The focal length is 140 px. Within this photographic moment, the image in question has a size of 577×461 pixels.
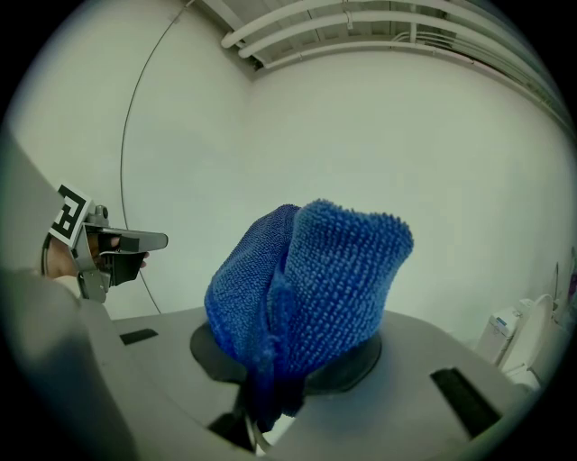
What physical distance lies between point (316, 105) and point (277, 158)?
0.47 meters

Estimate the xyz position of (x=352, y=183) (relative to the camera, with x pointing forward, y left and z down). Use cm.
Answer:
(69.1, -34.5, -24.6)

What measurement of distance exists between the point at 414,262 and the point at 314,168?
777mm

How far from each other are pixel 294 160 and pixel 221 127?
574 mm

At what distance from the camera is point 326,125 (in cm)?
72.0

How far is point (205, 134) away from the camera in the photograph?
2.174 ft

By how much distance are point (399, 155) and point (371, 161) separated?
168 mm

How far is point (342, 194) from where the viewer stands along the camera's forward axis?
718 millimetres

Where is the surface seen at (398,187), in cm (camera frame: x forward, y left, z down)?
(59.1, -57.3, -21.2)

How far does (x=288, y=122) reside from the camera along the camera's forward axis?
2.693ft

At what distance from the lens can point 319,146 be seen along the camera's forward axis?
749 mm

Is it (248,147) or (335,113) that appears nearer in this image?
(335,113)

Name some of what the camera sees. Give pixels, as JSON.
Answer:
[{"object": "cloth", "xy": [315, 288]}]

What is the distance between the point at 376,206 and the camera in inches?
25.43

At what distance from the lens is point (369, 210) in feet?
2.17

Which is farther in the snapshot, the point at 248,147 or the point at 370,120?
the point at 248,147

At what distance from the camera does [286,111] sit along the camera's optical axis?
0.82 meters
